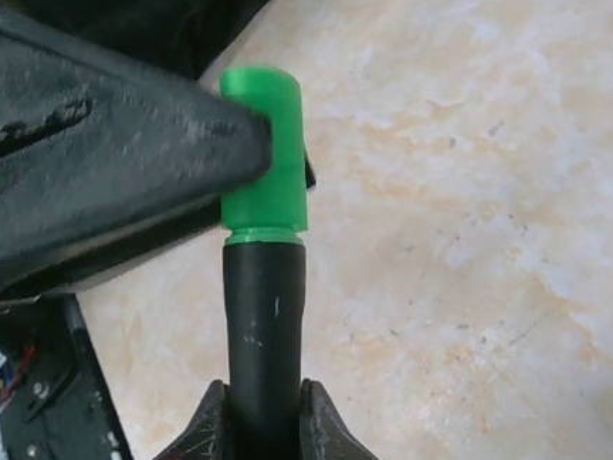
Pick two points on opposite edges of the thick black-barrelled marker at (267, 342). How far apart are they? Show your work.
Actual span ≈ 1.4 cm
Endpoints: (229, 344), (300, 342)
Span in the image = sqrt((300 - 229)^2 + (344 - 342)^2) = 71 px
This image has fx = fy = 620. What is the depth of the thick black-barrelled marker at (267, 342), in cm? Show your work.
Depth = focal length * actual span / span in the image = 620 * 1.4 / 71 = 12.2 cm
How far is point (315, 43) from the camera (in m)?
0.473
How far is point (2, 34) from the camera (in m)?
0.115
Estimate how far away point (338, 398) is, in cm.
33.7
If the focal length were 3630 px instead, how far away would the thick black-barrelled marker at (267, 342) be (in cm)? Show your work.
Depth = focal length * actual span / span in the image = 3630 * 1.4 / 71 = 71.6 cm
